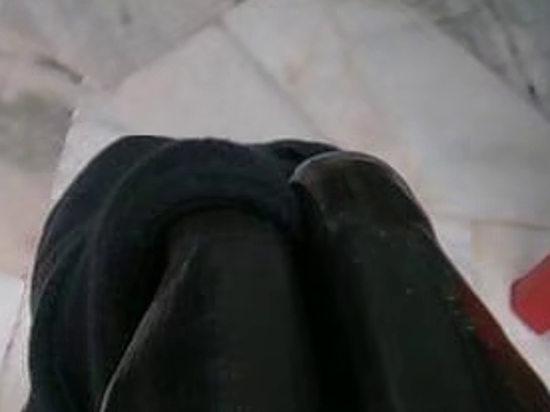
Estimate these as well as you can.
the spot at pixel column 268, row 48 depth: 101.5 centimetres
camera range to the spot at pixel column 467, row 128: 96.9 centimetres
distance between the spot at pixel column 475, row 2 and the spot at pixel column 244, row 16: 29.9 centimetres
camera range to the spot at pixel column 244, row 16: 104.4 centimetres
the spot at pixel column 475, row 2 depth estimate: 109.2 centimetres
more distant: the spot at pixel column 100, row 253 or the spot at pixel column 174, row 8: the spot at pixel column 174, row 8
viewer distance to the spot at pixel column 94, row 106: 94.0 centimetres
d(the spot at pixel column 467, row 128, the spot at pixel column 268, row 48): 25.5 centimetres
